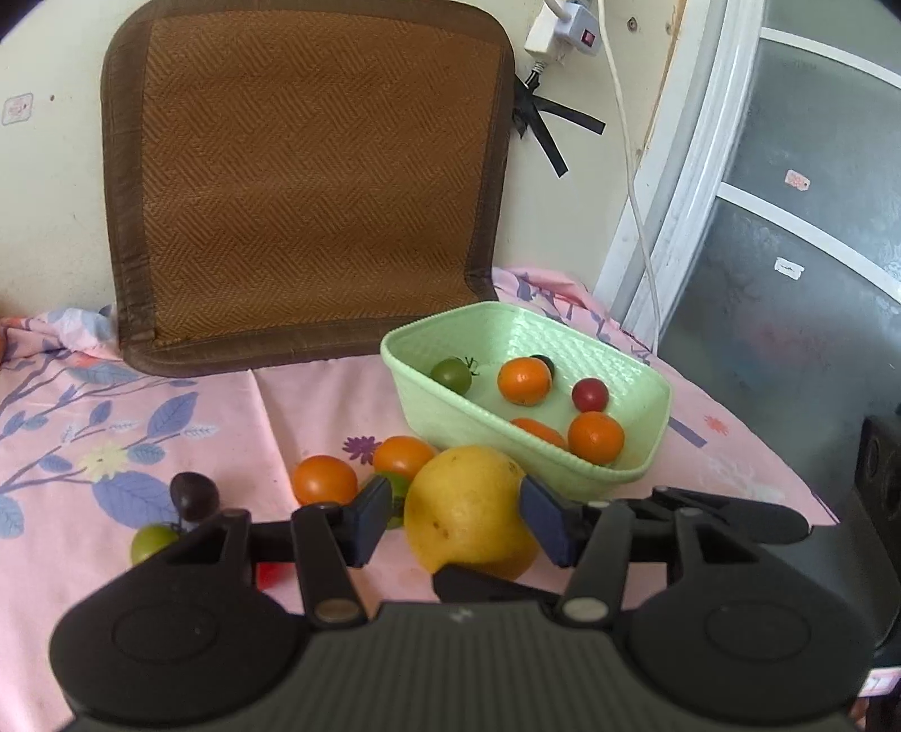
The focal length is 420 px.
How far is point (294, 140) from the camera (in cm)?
28.5
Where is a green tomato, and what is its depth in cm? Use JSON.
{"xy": [451, 372], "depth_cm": 29.1}
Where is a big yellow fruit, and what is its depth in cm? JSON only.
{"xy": [461, 509], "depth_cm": 15.0}
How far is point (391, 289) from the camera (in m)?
0.41
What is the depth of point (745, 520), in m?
0.15
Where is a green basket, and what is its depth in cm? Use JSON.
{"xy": [493, 334], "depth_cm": 35.9}
